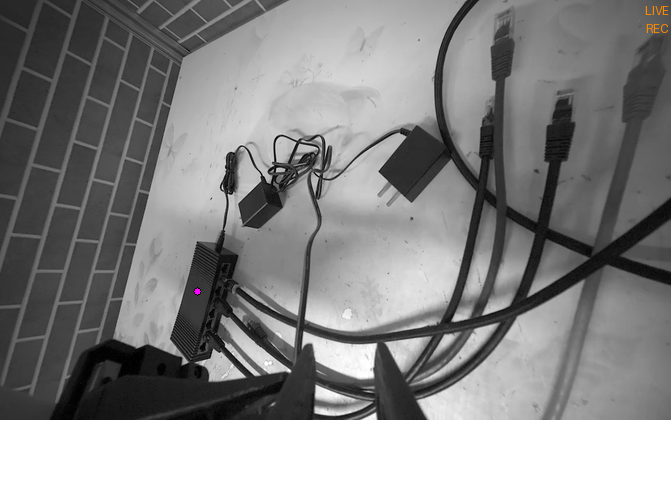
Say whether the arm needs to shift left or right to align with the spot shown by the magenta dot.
left

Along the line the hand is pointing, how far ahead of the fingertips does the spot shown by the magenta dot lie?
19.4cm

